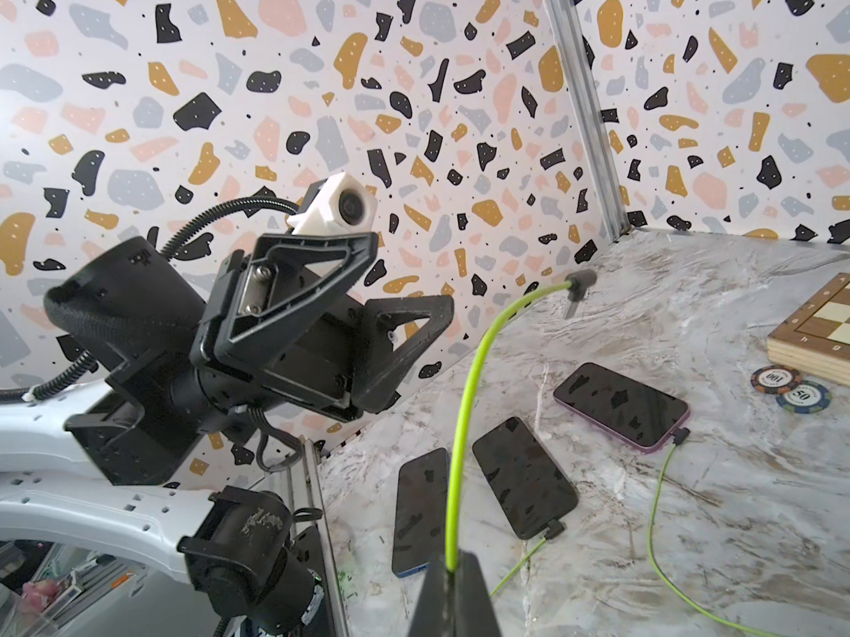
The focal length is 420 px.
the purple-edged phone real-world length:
139 mm
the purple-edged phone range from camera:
453 mm
